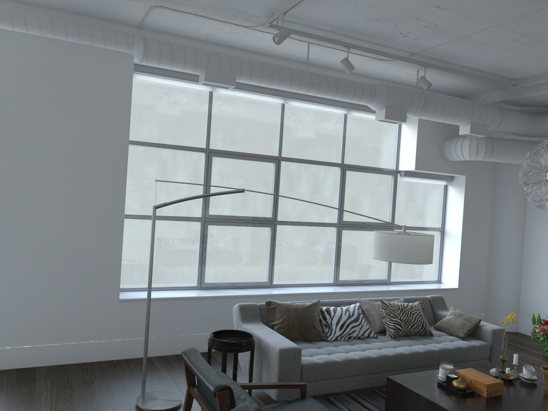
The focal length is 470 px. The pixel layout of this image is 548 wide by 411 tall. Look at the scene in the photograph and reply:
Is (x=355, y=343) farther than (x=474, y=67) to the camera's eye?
No

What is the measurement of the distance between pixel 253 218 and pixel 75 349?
2.30 meters

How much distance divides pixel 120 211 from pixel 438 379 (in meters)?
3.15

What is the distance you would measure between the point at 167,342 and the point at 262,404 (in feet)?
4.66

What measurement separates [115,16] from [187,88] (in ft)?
54.2

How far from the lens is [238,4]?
3886mm

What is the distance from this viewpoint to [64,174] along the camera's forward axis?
4348 millimetres

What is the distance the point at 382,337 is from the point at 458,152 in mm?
2879

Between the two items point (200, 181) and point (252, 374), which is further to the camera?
point (200, 181)

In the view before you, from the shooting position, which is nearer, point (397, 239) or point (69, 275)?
point (397, 239)

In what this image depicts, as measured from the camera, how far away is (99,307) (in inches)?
178

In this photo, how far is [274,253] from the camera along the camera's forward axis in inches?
224

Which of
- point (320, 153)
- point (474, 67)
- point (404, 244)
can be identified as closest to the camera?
point (404, 244)

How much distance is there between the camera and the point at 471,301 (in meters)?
6.76

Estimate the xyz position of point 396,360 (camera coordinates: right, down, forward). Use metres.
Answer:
(1.04, 1.33, 4.05)

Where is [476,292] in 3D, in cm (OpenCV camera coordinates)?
(290, 125, 680)

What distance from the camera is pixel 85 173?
14.5 feet

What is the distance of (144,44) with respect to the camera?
3931mm

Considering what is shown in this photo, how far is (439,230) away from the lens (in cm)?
689

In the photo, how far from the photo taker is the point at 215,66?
13.9ft

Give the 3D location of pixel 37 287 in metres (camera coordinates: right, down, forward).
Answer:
(-2.13, 0.74, 4.29)

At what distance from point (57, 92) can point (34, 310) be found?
197cm

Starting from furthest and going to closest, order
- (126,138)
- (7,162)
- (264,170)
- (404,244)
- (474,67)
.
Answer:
(264,170), (474,67), (126,138), (7,162), (404,244)
